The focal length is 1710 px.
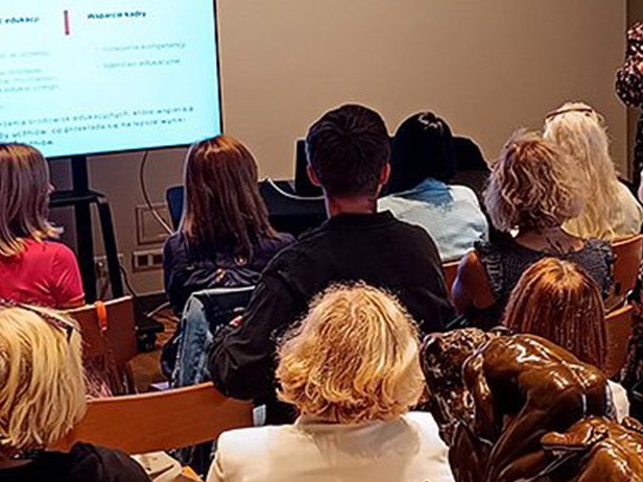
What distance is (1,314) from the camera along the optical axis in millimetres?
3000

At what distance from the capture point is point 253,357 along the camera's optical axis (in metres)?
4.04

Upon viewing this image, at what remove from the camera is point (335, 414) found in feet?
9.66

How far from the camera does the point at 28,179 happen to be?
16.5 ft

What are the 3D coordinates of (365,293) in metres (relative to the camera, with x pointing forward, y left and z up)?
(3.02, -0.08, -0.09)

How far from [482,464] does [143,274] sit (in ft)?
21.1

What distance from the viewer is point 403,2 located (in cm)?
859

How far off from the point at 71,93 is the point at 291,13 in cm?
127

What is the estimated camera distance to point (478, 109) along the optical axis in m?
8.91

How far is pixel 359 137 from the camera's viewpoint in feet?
14.1

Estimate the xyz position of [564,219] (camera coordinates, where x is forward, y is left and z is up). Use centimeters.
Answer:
(459, -65, 6)

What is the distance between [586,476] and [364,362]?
1.24 metres

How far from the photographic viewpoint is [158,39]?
773 cm

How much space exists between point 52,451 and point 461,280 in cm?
186

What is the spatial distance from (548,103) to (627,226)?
3809 mm

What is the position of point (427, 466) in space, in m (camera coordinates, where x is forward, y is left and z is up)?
(3.00, -0.19, -0.40)

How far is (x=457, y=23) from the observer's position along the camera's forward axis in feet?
28.8
